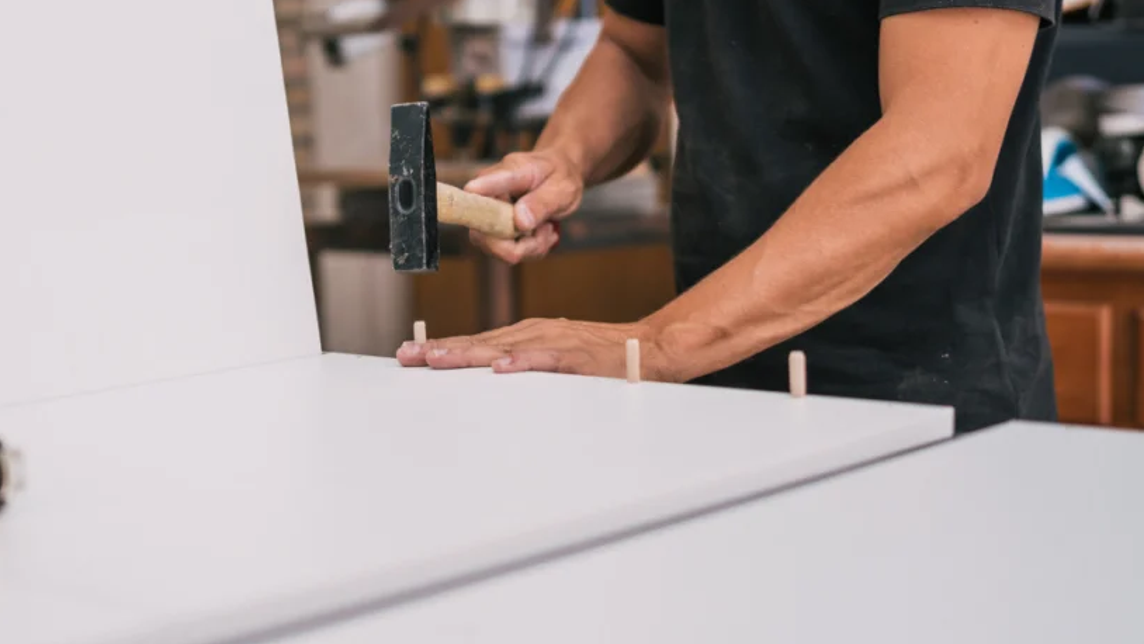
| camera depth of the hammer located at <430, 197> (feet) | 4.7 |
